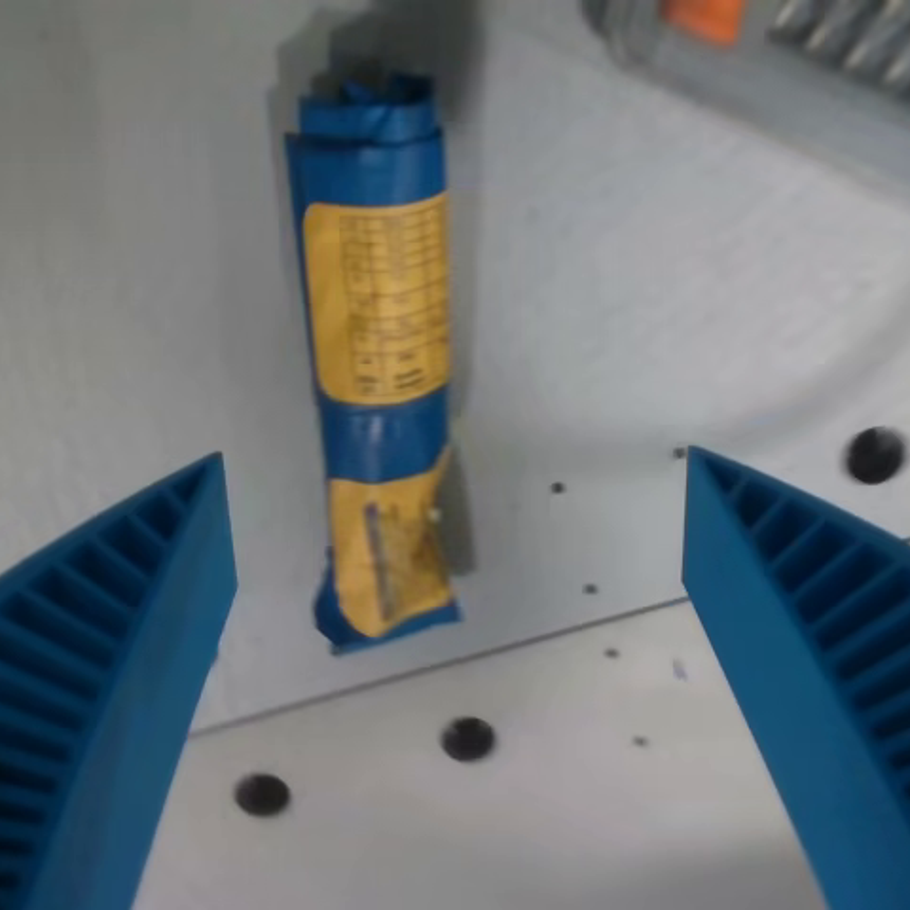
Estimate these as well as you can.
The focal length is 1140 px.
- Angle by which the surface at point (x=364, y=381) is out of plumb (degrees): 74°
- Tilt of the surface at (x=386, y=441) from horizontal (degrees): 5°
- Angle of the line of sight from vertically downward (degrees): 27°
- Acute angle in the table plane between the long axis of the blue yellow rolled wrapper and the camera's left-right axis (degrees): 89°
